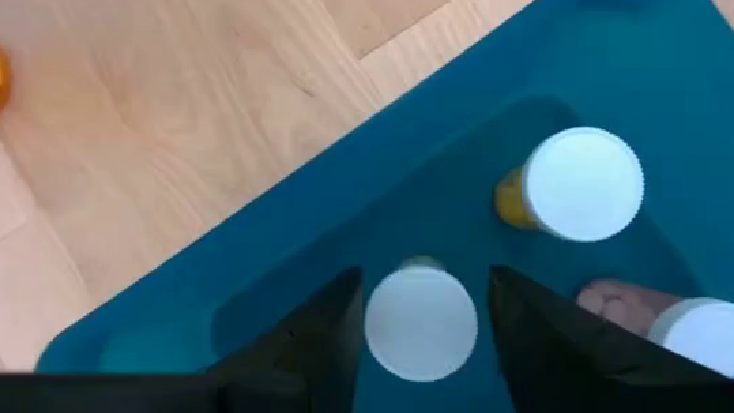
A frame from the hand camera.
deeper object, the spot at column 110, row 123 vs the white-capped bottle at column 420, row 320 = the spot at column 110, row 123
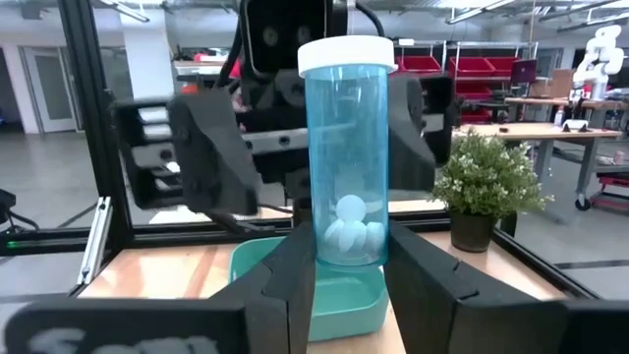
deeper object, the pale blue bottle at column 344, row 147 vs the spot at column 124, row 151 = the spot at column 124, row 151
